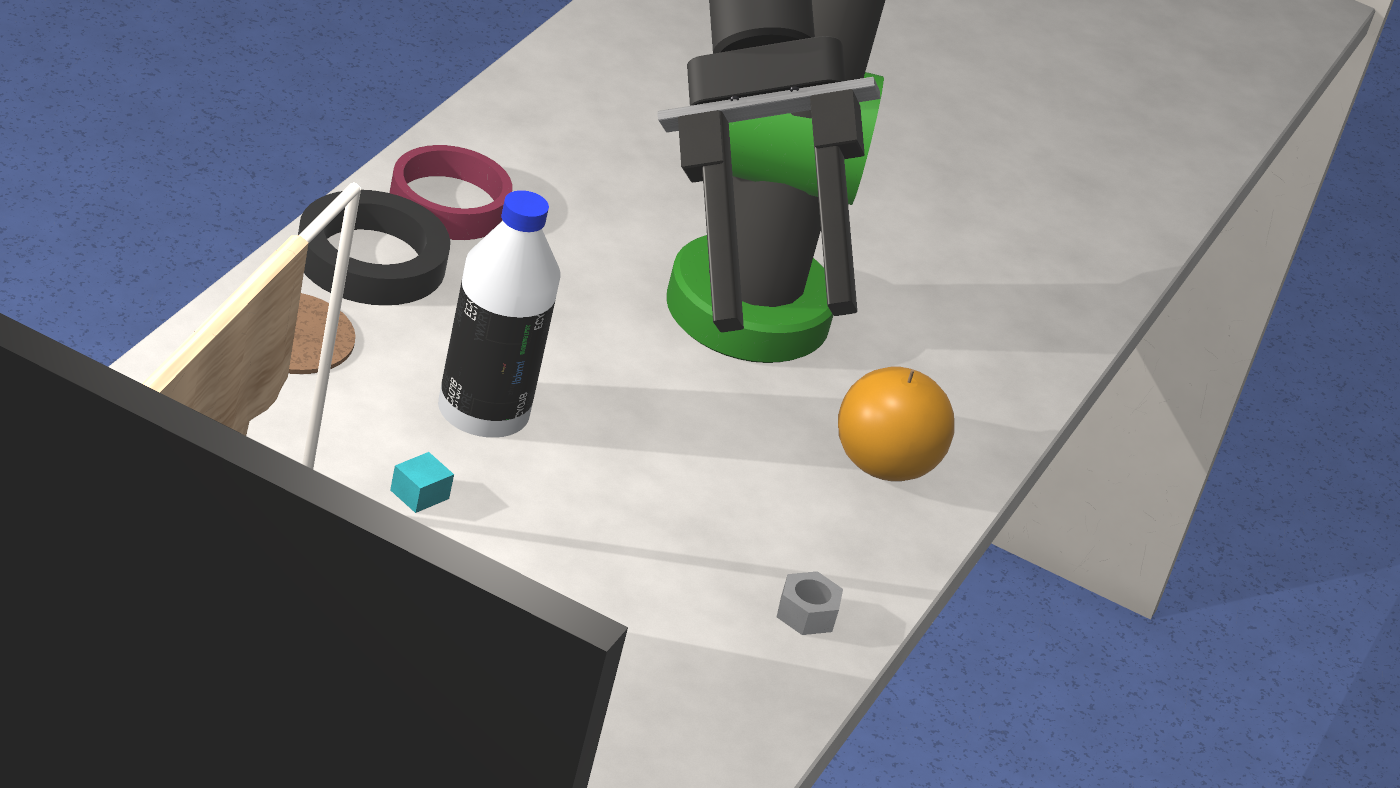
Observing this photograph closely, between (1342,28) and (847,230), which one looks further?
(1342,28)

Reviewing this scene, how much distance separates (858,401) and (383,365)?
13.24 inches

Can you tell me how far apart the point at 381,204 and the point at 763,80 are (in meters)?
0.657

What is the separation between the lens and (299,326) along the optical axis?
2253 millimetres

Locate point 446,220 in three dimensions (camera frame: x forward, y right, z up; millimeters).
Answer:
(2372, -189, 130)

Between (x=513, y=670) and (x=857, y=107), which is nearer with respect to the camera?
(x=513, y=670)

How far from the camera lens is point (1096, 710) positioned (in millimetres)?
3306

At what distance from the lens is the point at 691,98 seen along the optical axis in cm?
177.3

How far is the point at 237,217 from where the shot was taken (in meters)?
3.684

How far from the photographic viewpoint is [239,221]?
3679 millimetres

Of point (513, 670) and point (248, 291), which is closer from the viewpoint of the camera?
point (513, 670)

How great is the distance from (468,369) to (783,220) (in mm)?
270

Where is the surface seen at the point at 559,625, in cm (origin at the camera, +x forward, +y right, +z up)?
(137.6, -6.1, -10.0)

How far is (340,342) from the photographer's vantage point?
224.9 centimetres

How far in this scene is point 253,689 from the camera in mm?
1482

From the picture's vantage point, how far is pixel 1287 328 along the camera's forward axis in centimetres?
395.6

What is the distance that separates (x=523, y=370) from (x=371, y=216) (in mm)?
252
